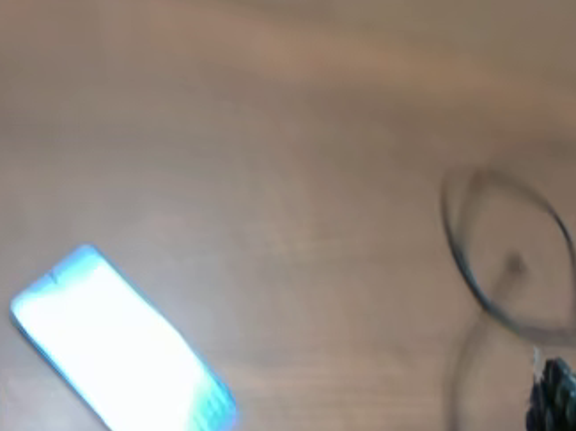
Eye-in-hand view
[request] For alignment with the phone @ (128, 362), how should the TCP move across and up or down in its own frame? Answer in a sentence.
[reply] It's 0.098 meters to the left and 0.218 meters down.
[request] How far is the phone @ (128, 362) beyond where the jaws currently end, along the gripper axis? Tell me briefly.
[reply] Approx. 0.245 meters.
